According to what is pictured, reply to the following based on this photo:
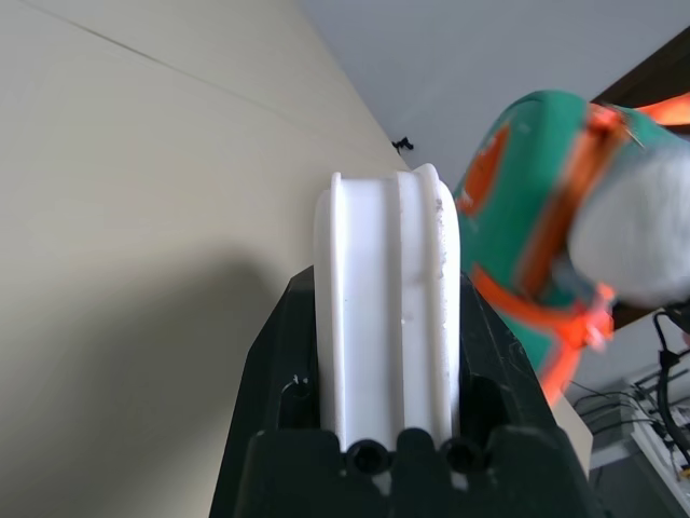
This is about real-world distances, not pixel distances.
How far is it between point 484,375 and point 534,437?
15mm

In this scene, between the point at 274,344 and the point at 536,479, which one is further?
the point at 274,344

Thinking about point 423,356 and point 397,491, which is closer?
point 397,491

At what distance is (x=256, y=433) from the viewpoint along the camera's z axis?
0.067m

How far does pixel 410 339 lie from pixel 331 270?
0.064ft

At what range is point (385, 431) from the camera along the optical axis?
0.078 metres

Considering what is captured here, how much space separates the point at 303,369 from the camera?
78mm

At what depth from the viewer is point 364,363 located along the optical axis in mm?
80

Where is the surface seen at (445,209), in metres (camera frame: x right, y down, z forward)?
(0.019, -0.010, 0.082)

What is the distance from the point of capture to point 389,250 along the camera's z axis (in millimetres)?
81

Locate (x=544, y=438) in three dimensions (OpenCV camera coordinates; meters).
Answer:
(0.030, 0.027, 0.064)

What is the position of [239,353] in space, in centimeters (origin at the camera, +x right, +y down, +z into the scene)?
(-6.2, 5.4, 24.9)

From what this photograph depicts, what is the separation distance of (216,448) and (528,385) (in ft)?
0.565

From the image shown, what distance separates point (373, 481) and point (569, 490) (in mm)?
27

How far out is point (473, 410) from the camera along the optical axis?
0.079 metres

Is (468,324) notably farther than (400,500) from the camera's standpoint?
Yes

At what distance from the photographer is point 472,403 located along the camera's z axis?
7.9 cm

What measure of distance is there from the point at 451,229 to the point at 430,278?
1.0 cm

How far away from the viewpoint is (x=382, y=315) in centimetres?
8.0

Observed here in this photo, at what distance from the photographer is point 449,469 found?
0.060 m
